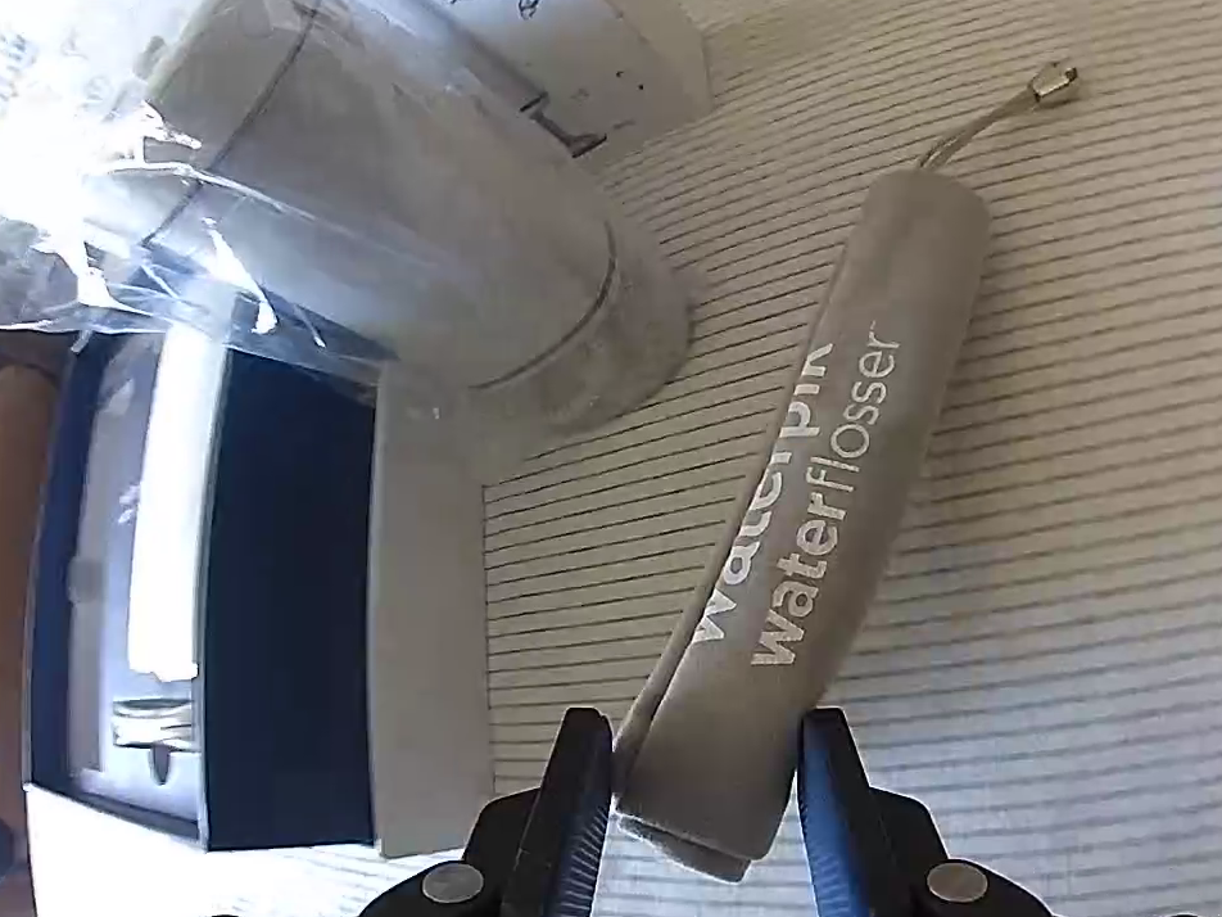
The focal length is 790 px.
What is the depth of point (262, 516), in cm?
13.0
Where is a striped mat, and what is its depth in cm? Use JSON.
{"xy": [1154, 501], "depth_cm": 11.3}
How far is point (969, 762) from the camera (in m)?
0.12
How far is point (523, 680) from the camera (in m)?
0.17
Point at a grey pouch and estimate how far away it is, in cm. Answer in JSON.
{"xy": [808, 527], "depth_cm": 11.3}
